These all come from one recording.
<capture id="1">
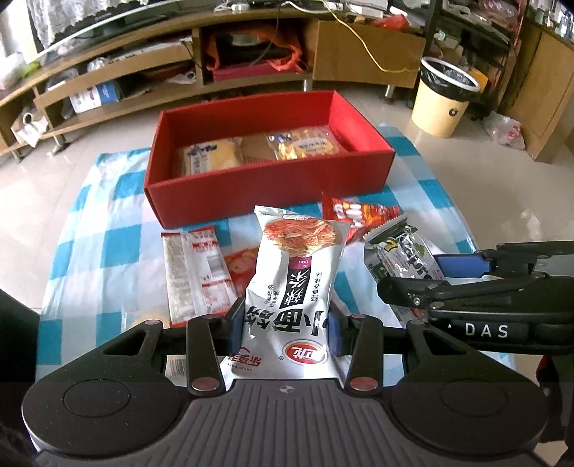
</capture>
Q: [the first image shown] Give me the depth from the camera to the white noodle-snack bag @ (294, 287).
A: 143 millimetres
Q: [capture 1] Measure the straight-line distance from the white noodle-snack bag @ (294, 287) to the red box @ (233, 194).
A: 166 millimetres
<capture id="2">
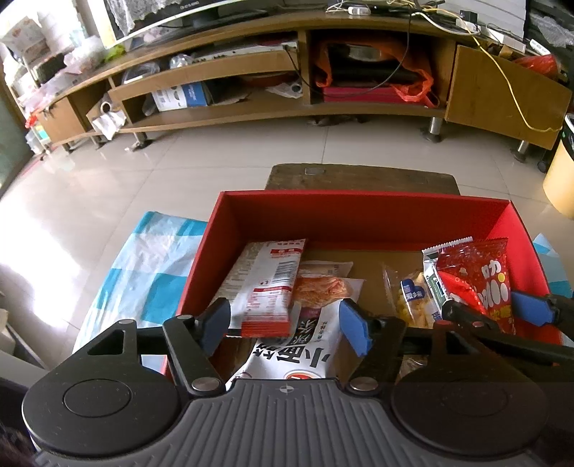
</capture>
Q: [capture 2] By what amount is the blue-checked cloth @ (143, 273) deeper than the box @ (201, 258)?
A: 79 millimetres
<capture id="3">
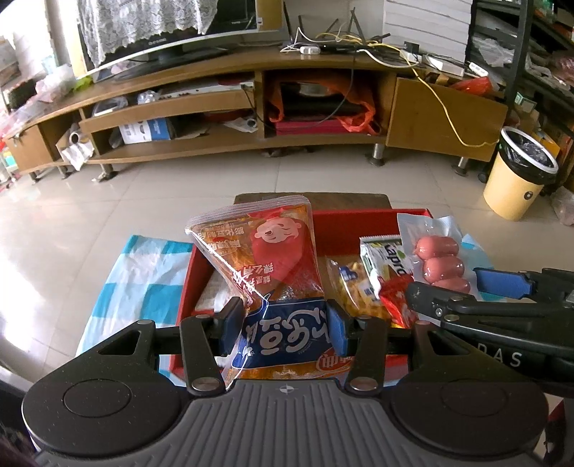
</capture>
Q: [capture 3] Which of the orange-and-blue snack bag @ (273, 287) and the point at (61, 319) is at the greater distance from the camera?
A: The point at (61, 319)
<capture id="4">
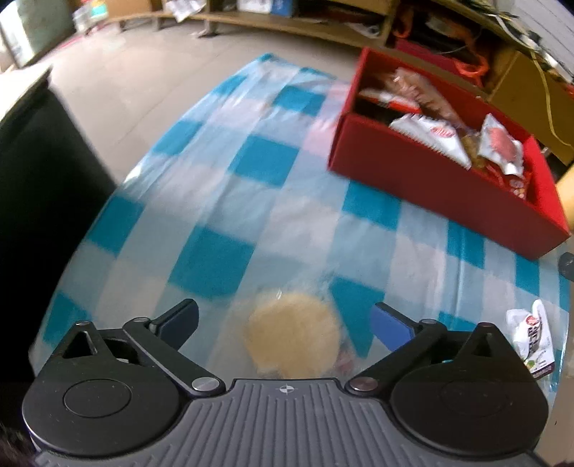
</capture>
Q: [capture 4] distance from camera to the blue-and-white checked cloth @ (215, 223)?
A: 223 millimetres
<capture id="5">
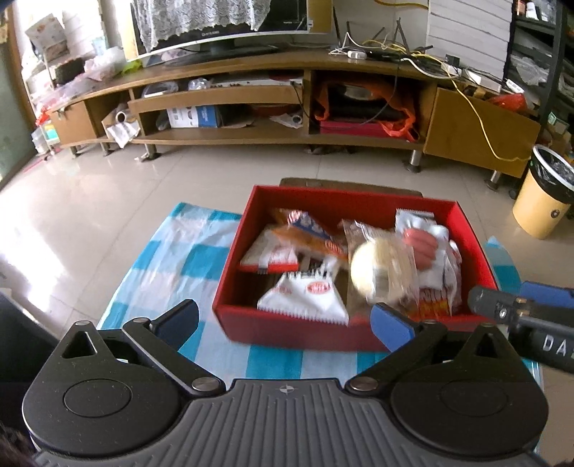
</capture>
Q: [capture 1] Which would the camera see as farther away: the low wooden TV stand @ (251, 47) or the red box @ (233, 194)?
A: The low wooden TV stand
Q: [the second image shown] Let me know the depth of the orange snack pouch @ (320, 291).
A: 189 millimetres
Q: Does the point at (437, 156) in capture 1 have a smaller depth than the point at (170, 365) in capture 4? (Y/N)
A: N
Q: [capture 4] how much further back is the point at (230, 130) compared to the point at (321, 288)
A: 61 millimetres
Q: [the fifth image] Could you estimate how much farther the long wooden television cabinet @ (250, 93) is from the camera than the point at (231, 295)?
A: 492 millimetres
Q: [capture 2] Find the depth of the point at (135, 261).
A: 280 millimetres
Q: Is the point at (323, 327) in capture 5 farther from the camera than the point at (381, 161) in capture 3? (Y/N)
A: N
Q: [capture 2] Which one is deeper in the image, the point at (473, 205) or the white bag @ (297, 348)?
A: The point at (473, 205)
